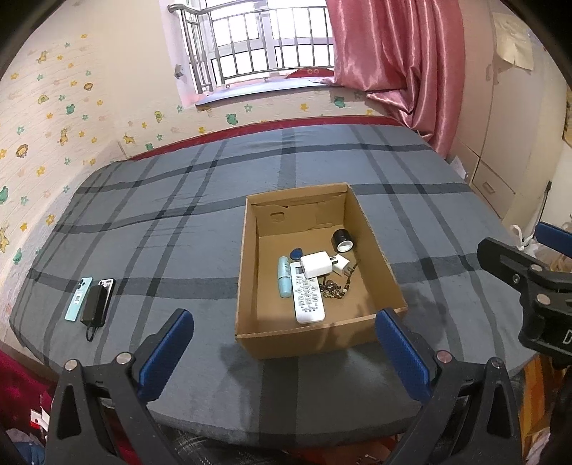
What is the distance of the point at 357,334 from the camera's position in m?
0.276

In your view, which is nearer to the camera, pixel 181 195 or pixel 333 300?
pixel 333 300

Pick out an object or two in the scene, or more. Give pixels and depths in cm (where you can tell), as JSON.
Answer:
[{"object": "black power bank", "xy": [94, 299]}, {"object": "black tape roll", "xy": [343, 240], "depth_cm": 43.6}, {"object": "open cardboard box", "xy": [247, 272], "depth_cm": 34.5}, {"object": "smaller white plug", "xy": [341, 265], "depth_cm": 40.4}, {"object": "blue tag", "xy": [295, 254]}, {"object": "white charger", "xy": [316, 264], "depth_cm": 39.1}]

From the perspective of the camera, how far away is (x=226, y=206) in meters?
0.635

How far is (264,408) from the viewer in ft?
0.875

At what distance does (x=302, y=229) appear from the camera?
1.692ft

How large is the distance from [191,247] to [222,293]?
7.11 inches

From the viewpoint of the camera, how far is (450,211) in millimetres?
489

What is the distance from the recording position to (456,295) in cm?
33.3

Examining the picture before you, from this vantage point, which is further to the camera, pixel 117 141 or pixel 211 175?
pixel 117 141

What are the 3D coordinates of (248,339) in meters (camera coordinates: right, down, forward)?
(-0.042, 0.114, 0.254)

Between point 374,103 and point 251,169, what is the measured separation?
103.4cm

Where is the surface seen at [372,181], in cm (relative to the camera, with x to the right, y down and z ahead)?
(28.1, -20.4, 62.1)

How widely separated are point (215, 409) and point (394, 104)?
1.585 meters

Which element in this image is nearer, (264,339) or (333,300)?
(264,339)

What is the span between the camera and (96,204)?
31.57 inches

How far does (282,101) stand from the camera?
1.164m

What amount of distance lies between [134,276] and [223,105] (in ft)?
3.972
